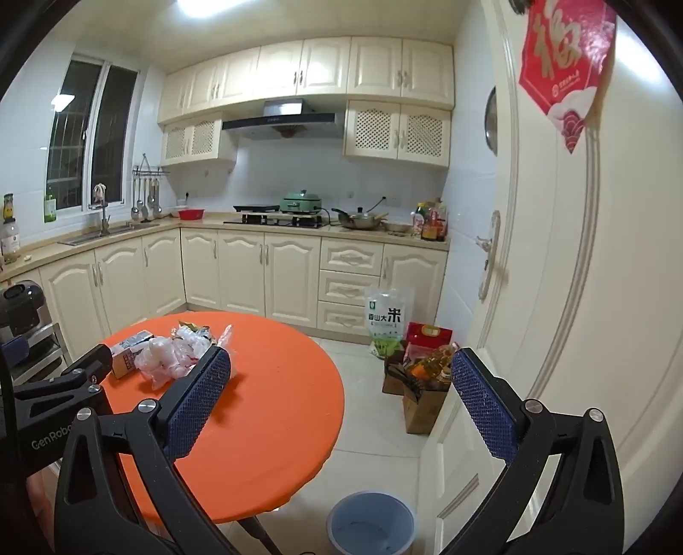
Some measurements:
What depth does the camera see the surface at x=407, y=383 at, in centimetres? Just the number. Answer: 114.3
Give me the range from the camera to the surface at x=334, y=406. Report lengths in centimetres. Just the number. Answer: 39.7
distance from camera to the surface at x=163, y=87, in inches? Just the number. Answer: 66.4
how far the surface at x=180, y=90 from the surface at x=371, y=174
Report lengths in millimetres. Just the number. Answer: 2030
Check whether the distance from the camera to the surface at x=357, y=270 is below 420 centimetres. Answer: Yes
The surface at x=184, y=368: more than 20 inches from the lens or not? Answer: No
